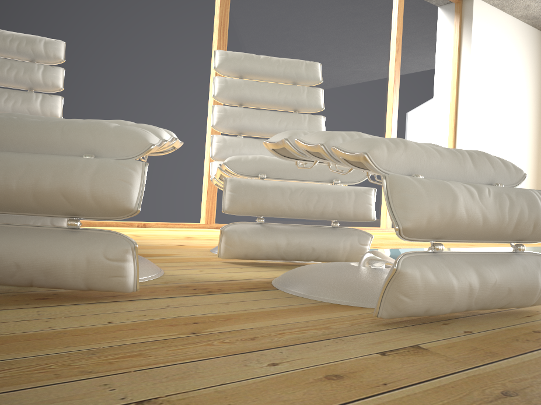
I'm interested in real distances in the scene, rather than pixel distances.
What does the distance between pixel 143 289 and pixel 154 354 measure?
19.9 inches

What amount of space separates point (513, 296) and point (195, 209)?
2634mm

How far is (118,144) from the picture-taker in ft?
3.93

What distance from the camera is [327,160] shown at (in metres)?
1.35

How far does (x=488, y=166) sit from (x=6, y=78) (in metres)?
2.16

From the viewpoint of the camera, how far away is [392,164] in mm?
1115

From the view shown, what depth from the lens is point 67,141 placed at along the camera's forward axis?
1195mm

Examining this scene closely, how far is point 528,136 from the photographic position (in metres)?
5.96

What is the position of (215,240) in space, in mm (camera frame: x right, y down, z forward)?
(-282, 198, 2685)

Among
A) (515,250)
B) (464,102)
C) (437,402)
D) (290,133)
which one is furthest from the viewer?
(464,102)

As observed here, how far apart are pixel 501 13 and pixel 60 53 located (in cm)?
482

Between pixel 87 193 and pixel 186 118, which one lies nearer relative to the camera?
pixel 87 193

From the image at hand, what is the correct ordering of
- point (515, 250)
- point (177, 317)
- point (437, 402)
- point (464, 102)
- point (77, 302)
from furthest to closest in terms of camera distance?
point (464, 102), point (515, 250), point (77, 302), point (177, 317), point (437, 402)

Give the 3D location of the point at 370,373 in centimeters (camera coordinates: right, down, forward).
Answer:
(14, 24, 74)

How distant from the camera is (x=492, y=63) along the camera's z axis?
5.45 metres

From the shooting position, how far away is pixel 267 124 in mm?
2466

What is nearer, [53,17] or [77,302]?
[77,302]

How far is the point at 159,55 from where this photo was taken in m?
3.35

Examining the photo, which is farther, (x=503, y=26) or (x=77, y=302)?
(x=503, y=26)

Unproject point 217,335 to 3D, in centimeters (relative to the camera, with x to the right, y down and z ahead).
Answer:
(-9, 22, 89)

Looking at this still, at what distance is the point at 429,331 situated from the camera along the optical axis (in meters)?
1.00

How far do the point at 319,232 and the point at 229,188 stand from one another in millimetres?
368

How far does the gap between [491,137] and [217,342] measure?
5333 millimetres
